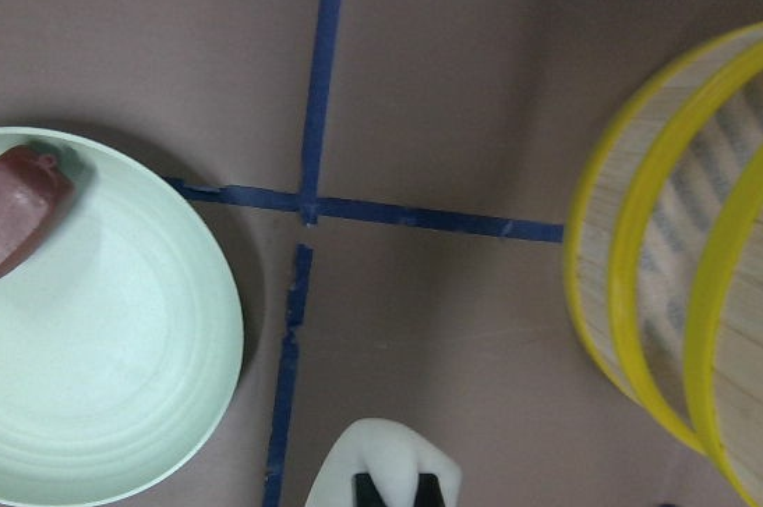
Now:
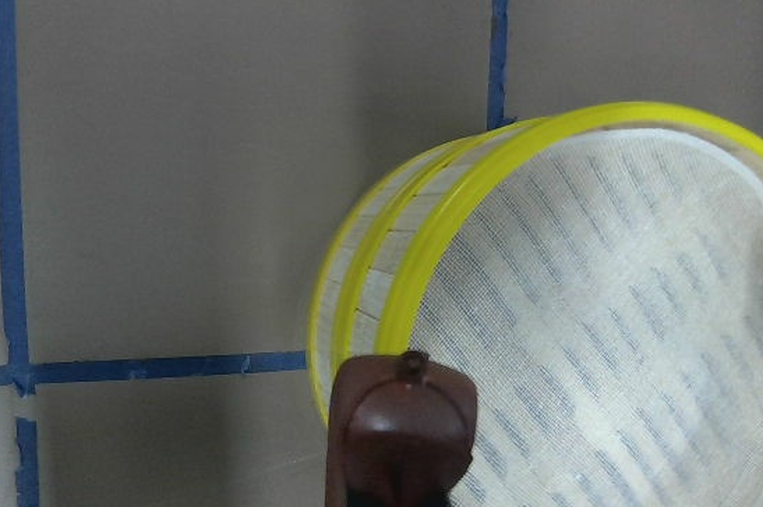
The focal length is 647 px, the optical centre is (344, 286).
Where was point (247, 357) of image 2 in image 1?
[510, 222]
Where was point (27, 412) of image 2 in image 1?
[307, 240]
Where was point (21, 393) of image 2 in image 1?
[305, 221]
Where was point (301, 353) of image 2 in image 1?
[560, 226]
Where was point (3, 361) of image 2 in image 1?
[295, 189]
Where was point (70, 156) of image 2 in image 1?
[385, 0]
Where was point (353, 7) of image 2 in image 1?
out of view
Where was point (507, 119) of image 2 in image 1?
out of view
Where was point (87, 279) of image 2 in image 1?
[378, 124]
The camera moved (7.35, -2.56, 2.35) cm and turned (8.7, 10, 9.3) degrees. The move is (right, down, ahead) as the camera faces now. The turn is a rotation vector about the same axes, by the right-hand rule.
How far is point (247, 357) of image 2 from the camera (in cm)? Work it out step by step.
Match in image 1: (510, 222)
Lens distortion: small
Without the rotation = (510, 222) rotated by (-8.7, -10, -9.3) degrees = (389, 305)
Parallax in x = 389 − 247 = 142 px
Pixels from centre = 389 − 344 = 45 px
Depth = (focal length × move right − pixels from centre × move ahead) / parallax = (647 × 7.35 − 45 × 2.35) / 142 = (4755.45 − 105.75) / 142 = 4649.7 / 142 = 32.7 cm
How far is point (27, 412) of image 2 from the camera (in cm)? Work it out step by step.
Match in image 1: (307, 240)
Lens distortion: small
Without the rotation = (307, 240) rotated by (-8.7, -10, -9.3) degrees = (192, 354)
Parallax in x = 192 − 27 = 165 px
Pixels from centre = 192 − 344 = -152 px
Depth = (focal length × move right − pixels from centre × move ahead) / parallax = (647 × 7.35 − (-152) × 2.35) / 165 = (4755.45 − (-357.2)) / 165 = 5112.65 / 165 = 31.0 cm
